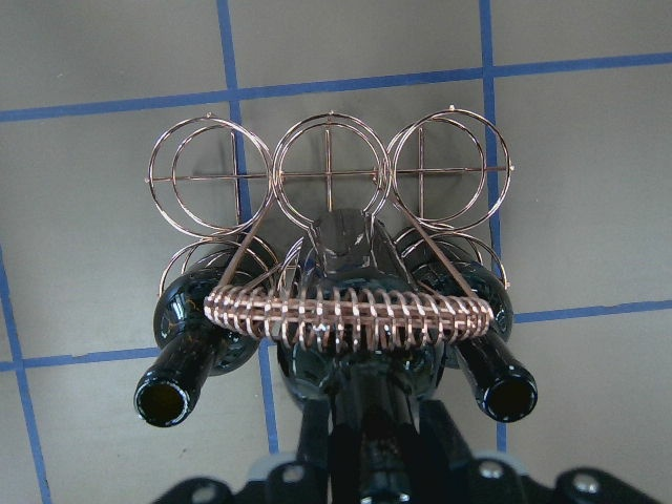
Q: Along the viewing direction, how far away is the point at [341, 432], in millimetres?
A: 139 mm
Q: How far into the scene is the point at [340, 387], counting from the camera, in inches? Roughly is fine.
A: 6 in
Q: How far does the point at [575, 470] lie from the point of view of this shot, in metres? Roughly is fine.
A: 0.11 m
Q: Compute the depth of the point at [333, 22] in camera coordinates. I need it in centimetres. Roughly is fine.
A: 44 cm
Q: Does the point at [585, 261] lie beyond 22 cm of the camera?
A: Yes
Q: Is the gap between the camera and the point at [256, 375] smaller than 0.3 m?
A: No
